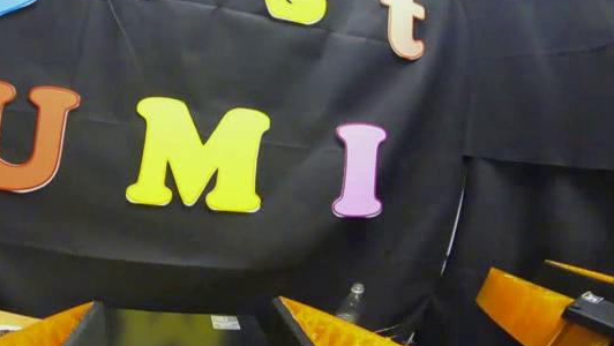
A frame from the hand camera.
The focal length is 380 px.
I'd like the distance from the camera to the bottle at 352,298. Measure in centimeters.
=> 77.3cm
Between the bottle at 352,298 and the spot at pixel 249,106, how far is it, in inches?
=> 21.7in
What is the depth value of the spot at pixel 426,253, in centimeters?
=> 109.8cm
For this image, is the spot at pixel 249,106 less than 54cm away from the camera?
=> No
